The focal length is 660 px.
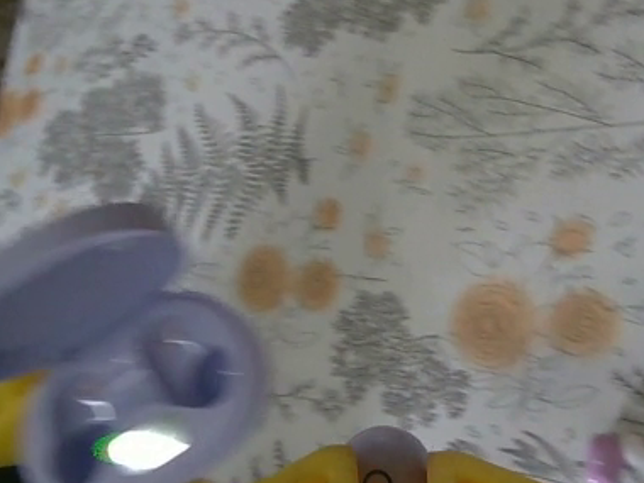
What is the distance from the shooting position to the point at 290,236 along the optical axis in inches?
15.32

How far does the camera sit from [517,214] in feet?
1.002

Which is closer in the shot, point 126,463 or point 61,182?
point 126,463

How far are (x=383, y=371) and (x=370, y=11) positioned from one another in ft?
0.677

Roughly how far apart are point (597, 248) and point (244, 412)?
196 mm

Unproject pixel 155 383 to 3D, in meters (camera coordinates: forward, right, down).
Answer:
(0.150, -0.036, 0.031)

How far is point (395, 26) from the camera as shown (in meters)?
0.370

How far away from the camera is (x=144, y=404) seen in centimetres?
14.8

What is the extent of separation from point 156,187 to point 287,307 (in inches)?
5.95

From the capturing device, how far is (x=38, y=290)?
133 mm

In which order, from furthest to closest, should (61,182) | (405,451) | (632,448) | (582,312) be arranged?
(61,182) > (582,312) > (632,448) > (405,451)

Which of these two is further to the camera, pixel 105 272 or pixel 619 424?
pixel 619 424

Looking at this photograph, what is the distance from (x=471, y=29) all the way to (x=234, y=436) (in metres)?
0.265

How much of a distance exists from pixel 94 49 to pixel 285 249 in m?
0.282

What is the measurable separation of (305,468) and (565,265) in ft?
0.761

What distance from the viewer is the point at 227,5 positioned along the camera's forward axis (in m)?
0.462

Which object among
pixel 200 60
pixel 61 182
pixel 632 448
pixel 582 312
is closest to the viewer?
pixel 632 448

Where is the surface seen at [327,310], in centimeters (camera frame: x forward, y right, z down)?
(36.3, 0.4, 3.8)

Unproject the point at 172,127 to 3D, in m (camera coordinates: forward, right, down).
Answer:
(0.473, -0.104, -0.079)

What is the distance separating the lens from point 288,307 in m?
0.380

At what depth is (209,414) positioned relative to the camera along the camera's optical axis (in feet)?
0.470

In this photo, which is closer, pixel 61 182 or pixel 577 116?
pixel 577 116

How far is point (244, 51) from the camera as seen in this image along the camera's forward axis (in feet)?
1.450
